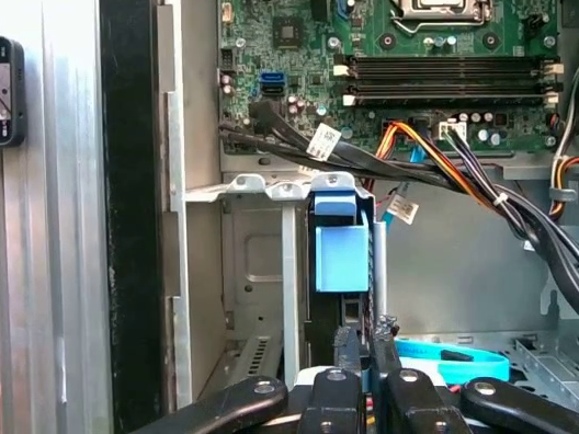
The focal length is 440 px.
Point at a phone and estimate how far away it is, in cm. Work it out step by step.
Position in the image: (4, 53)
Edges: (6, 38), (6, 146)
Size in the image = 146 − 38 = 108 px
Physical size ≈ 7.7 cm
Depth = focal length × physical size / size in the image = 440 × 7.7 / 108 = 31.4 cm
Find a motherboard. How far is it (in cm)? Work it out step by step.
Position in the image: (365, 18)
Edges: (219, 31), (557, 31)
Size in the image = 557 − 219 = 338 px
Physical size ≈ 24.4 cm
Depth = focal length × physical size / size in the image = 440 × 24.4 / 338 = 31.8 cm
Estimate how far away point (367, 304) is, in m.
0.179
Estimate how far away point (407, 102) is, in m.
0.299
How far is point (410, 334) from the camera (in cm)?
33.7
